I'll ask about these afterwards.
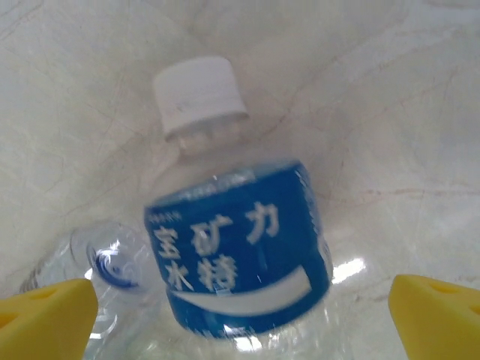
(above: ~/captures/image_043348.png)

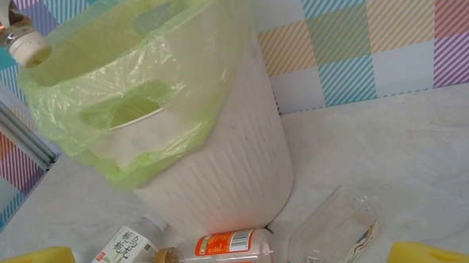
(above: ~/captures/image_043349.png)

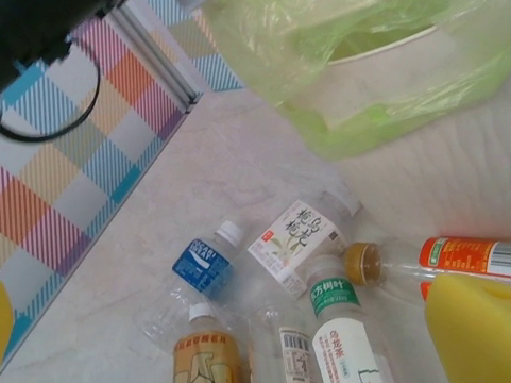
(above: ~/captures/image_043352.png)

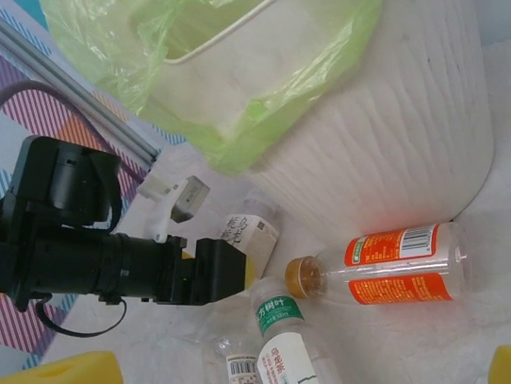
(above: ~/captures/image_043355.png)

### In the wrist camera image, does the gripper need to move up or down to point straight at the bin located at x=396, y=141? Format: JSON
{"answer": "up"}

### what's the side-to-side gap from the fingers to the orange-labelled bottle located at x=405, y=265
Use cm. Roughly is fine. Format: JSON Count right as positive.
{"right_cm": 8}

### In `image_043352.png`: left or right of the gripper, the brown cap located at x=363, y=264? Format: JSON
{"answer": "right"}

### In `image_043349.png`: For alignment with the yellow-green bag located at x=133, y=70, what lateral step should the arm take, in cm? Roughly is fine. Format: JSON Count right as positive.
{"right_cm": -7}

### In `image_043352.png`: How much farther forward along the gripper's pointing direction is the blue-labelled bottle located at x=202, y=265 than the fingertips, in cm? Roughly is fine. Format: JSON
{"answer_cm": 29}

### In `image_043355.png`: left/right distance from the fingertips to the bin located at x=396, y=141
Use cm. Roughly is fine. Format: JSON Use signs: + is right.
{"right_cm": 6}

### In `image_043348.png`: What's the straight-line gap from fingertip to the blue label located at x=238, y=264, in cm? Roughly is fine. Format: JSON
{"answer_cm": 1}

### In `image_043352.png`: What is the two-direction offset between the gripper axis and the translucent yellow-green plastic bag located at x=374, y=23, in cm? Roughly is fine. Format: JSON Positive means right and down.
{"right_cm": 8, "down_cm": -3}

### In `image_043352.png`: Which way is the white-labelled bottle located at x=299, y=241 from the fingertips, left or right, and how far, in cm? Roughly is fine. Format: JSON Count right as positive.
{"right_cm": 9}

